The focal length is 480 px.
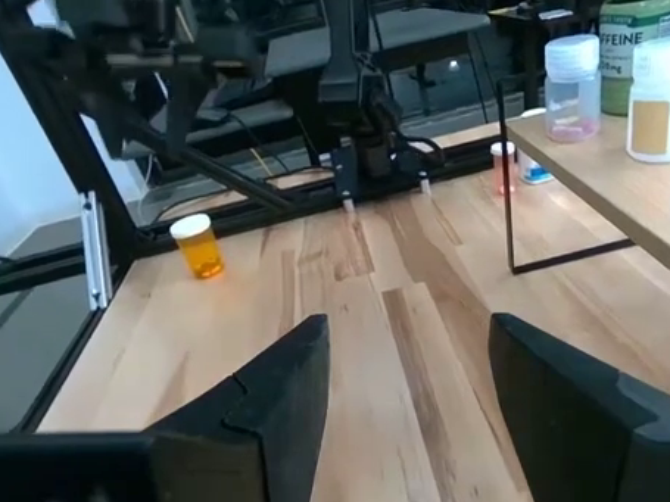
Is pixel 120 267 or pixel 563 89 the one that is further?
pixel 120 267

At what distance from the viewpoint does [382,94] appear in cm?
60.5

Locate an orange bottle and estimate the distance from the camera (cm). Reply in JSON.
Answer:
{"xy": [198, 246], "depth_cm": 57.5}

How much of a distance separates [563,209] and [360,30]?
31.8 cm

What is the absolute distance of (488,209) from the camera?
1.858ft

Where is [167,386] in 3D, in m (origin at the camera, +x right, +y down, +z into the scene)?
(-0.149, 0.121, 0.437)

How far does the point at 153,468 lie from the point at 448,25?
3.802 feet

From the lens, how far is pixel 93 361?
0.501m

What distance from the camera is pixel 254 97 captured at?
44.18 inches

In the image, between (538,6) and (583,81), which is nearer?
(583,81)

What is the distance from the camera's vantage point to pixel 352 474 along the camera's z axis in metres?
0.312

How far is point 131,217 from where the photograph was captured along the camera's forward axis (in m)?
0.716

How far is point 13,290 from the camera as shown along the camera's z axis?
701 mm

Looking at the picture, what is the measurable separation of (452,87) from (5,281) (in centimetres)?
309.8

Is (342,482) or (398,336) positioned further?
(398,336)

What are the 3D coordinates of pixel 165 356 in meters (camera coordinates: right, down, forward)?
(-0.163, 0.103, 0.475)

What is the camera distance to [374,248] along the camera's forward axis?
0.558 meters

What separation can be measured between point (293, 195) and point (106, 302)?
28.3cm
